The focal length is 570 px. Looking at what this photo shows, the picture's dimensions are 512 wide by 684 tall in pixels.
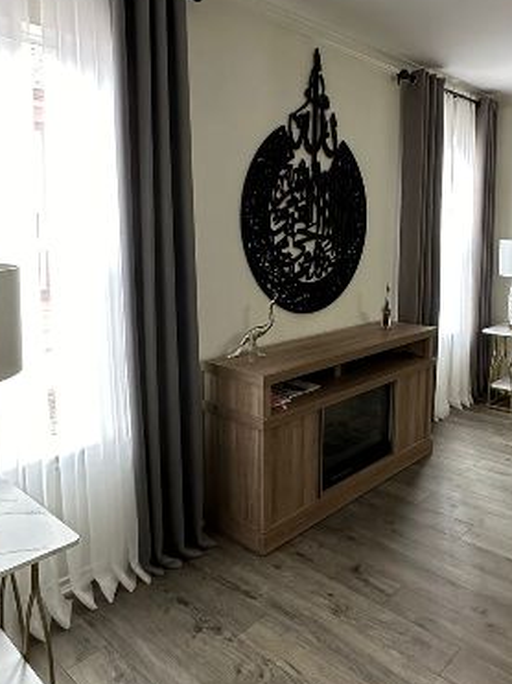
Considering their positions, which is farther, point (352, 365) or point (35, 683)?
point (352, 365)

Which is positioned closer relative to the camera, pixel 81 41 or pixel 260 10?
pixel 81 41

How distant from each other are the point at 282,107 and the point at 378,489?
6.97 feet

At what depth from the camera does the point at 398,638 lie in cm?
208

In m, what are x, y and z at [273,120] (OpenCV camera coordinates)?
(0.10, -1.13, 2.79)

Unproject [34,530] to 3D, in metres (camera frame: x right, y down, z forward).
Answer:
(-0.59, 0.50, 1.64)

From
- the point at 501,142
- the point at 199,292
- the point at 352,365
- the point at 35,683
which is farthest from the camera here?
the point at 501,142

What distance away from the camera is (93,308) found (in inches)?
86.9

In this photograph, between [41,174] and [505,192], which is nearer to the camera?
[41,174]

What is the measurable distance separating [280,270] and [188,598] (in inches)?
61.2

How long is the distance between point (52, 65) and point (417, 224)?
2492 millimetres

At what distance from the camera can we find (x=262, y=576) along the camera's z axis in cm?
244

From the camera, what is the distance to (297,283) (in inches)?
121

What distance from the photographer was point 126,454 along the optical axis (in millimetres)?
2388

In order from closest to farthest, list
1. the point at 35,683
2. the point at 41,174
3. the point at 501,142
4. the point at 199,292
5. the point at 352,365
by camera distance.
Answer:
the point at 35,683 → the point at 41,174 → the point at 199,292 → the point at 352,365 → the point at 501,142

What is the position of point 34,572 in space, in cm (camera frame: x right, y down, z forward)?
(-59, 61, 165)

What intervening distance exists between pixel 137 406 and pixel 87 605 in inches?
29.8

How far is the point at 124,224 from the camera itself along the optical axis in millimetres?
2210

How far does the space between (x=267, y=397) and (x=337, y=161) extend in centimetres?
153

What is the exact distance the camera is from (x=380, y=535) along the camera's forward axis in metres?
2.72

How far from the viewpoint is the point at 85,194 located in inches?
83.3

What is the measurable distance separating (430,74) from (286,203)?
1.58 m

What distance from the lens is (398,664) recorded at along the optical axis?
6.44 feet
